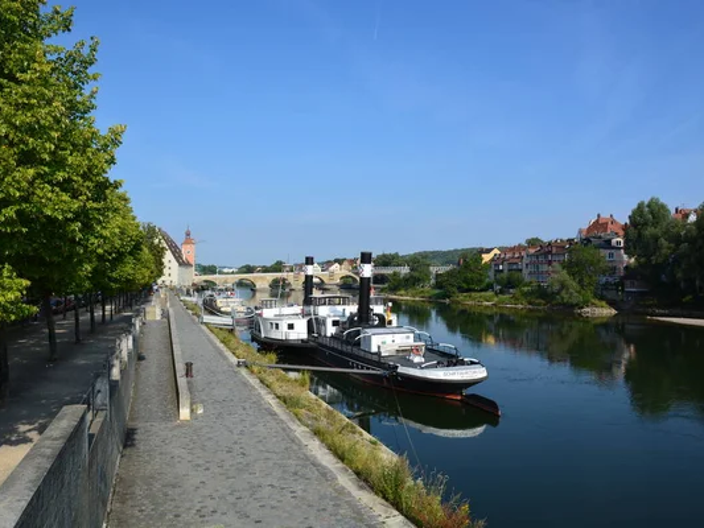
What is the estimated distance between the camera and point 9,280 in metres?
9.81

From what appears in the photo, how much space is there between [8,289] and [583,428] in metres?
19.9

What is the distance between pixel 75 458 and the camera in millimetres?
6486

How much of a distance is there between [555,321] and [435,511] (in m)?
61.1

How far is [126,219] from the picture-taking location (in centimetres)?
2933

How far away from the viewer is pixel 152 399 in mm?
17186

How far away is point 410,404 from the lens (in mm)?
25832

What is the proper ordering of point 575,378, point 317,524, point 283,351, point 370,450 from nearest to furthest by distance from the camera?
point 317,524 → point 370,450 → point 575,378 → point 283,351

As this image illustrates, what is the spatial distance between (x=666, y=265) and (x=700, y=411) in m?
54.9

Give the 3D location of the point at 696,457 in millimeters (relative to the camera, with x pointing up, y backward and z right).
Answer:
(-6239, -18686, 11112)

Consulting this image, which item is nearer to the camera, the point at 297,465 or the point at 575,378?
the point at 297,465

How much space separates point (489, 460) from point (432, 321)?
2040 inches

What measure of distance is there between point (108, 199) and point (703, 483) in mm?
17601

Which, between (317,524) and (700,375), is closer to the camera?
(317,524)

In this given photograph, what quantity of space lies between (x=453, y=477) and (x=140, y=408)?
9.11 metres

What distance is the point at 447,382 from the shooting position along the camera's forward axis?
82.1ft

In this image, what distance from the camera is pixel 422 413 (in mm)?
24463

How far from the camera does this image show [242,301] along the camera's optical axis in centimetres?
7558

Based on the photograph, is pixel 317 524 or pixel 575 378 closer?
pixel 317 524

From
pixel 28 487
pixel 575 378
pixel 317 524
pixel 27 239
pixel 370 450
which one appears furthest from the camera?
pixel 575 378

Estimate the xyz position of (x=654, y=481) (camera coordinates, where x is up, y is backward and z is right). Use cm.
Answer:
(-626, -1673, 871)

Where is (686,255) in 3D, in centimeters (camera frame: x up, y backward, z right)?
(98, -6671, 3844)

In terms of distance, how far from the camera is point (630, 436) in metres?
21.1
